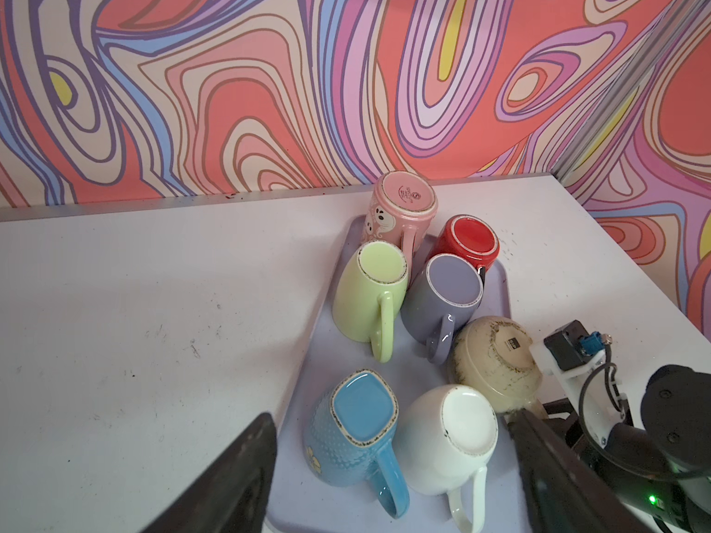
After exchanging the two side halves of this picture, would the left half contain the beige mug seen at (492, 365)?

yes

Ranked by vertical place in the image, with rank 1 nearest the top edge, which of the beige mug seen at (492, 365) or the pink ceramic mug seen at (403, 208) has the lower-numbered rank?

the pink ceramic mug

Say the beige mug seen at (492, 365) is blown leftward. Does it drift toward the edge or the middle of the image?

the middle

